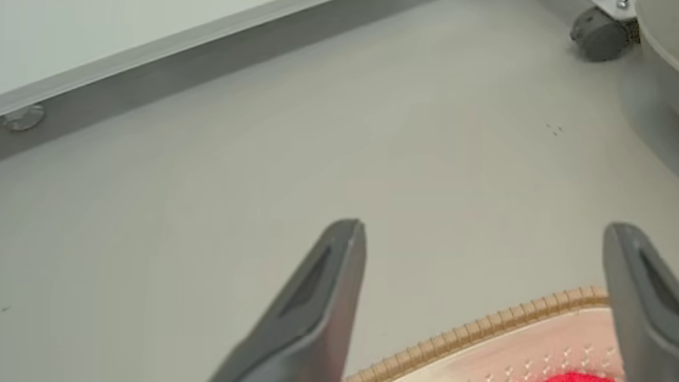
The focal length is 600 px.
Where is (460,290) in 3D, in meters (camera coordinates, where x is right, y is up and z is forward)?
(0.100, -0.082, 0.480)

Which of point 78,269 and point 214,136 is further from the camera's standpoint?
point 214,136

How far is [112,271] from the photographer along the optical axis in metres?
0.550

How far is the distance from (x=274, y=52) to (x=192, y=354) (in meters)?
0.358

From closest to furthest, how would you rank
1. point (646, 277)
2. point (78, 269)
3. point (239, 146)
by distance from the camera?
point (646, 277) → point (78, 269) → point (239, 146)

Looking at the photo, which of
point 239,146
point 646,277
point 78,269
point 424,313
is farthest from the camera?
point 239,146

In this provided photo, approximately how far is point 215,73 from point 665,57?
465 millimetres

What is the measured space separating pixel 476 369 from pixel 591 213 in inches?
10.01

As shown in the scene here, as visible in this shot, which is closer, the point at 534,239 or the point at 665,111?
the point at 534,239

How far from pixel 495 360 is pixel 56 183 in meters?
0.478

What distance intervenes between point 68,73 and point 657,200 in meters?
0.558

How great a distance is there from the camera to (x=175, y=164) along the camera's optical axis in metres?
0.618

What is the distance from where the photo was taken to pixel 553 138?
0.567 metres

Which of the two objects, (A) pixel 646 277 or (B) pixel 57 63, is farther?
(B) pixel 57 63

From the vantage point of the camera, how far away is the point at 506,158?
560 mm

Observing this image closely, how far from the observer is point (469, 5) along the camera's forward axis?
71.7 centimetres

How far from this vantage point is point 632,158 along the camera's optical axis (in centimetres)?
53.7

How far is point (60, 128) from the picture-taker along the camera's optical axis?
0.676 m

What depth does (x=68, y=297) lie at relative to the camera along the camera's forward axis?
541 millimetres

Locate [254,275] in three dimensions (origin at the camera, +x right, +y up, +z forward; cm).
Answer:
(-6.8, -7.2, 52.3)

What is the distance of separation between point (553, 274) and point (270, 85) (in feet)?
1.200

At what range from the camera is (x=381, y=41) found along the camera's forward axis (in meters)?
0.696

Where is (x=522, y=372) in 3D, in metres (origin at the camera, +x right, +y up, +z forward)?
(0.106, -0.107, 0.332)
